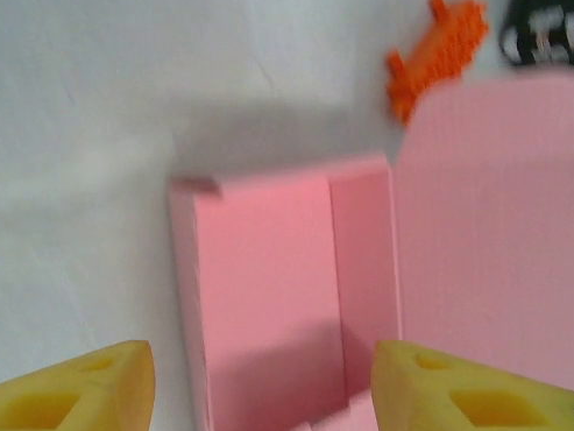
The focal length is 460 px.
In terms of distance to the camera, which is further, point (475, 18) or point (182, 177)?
point (475, 18)

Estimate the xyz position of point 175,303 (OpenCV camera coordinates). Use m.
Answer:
(-0.052, 0.041, 0.211)

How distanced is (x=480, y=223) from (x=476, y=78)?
0.178 meters

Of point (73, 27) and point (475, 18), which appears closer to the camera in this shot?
point (73, 27)

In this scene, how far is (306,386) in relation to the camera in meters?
0.264

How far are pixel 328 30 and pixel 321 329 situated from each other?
17.1cm

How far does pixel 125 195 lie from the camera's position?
0.192m

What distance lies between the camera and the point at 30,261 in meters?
0.171

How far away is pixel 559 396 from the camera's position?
0.070m

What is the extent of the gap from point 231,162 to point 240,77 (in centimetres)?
4.3

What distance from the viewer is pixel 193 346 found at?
210mm

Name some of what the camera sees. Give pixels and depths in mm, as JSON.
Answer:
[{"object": "tray", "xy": [266, 284], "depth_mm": 242}]

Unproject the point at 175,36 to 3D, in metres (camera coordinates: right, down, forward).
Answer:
(-0.051, -0.081, 0.201)

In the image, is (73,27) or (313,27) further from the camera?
(313,27)

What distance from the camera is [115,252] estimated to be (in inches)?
7.55

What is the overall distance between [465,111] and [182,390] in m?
0.187

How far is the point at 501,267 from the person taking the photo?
22.4 centimetres

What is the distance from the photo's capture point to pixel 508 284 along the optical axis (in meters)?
0.224
